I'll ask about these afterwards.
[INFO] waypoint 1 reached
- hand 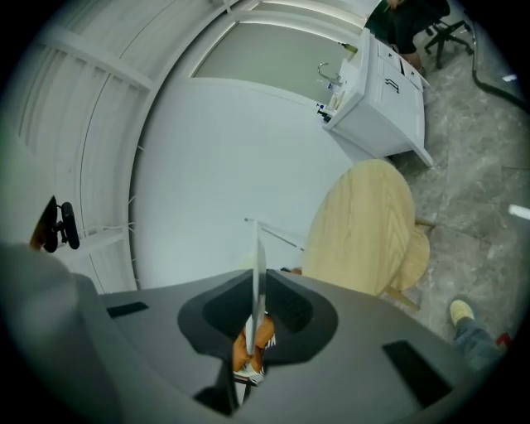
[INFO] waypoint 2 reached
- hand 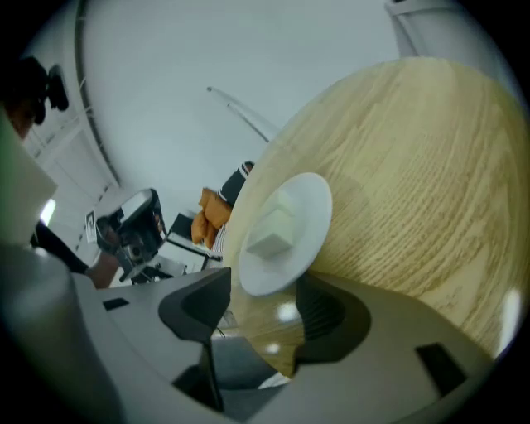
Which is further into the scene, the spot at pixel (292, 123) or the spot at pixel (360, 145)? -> The spot at pixel (292, 123)
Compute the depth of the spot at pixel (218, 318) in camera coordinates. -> 6.8 cm
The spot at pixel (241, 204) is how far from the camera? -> 34.6 cm
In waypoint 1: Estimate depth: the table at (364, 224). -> 29.7 cm
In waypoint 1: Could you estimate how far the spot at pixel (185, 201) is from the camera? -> 110.5 cm
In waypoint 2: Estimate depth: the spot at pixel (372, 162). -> 9.2 cm
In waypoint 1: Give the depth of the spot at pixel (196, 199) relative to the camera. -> 108.9 cm
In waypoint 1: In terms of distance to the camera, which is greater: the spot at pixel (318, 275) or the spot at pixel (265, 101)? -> The spot at pixel (265, 101)
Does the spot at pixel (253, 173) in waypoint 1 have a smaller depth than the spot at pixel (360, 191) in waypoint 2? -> No
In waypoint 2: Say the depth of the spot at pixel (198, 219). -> 156.3 cm
